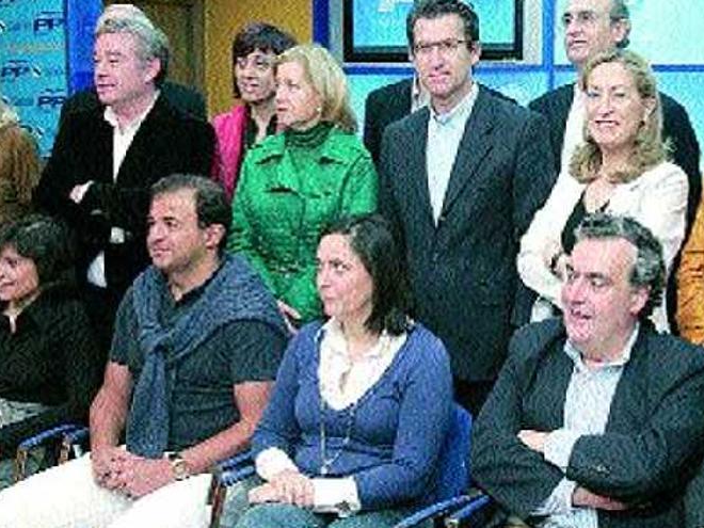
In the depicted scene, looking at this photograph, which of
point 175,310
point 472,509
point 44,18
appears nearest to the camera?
point 472,509

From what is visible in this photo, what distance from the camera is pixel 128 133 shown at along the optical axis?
12.5 feet

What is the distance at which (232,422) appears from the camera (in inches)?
135

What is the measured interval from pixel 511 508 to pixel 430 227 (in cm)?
88

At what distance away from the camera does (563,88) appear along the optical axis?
3.76 metres

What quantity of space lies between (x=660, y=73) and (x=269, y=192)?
2.79 m

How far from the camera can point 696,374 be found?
2812 millimetres

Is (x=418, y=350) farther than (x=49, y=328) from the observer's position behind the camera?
No

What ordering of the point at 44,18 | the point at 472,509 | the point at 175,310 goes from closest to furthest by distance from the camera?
the point at 472,509 → the point at 175,310 → the point at 44,18

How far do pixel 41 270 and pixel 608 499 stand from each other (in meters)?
1.72

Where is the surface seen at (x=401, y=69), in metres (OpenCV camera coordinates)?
(0.24, -0.93, 6.67)

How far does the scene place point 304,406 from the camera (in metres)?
3.12

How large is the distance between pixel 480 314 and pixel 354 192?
45cm

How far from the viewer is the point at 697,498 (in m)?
2.72

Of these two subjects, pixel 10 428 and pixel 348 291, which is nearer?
pixel 348 291

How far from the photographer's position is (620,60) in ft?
10.3

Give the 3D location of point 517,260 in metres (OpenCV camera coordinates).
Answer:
(0.40, -0.01, 3.38)

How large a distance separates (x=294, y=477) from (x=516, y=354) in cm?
55

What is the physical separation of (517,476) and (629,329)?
0.38 metres

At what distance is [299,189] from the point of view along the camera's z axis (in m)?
3.59

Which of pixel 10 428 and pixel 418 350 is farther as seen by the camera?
pixel 10 428

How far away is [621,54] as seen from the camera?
124 inches

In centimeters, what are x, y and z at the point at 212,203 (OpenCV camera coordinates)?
(-34, -15, 341)
